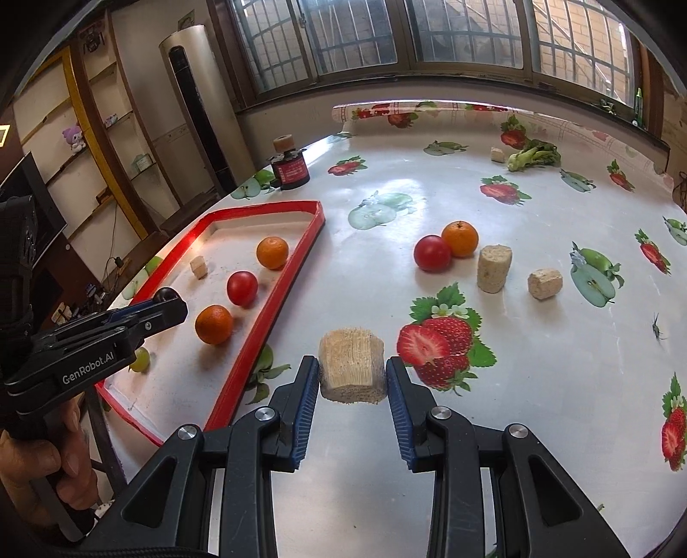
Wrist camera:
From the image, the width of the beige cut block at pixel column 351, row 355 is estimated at 3 cm.
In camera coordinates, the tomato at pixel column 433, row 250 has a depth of 22 cm.
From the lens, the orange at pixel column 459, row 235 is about 22 cm away.
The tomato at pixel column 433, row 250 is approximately 3 cm in width.
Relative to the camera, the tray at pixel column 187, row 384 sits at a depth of 19 cm.
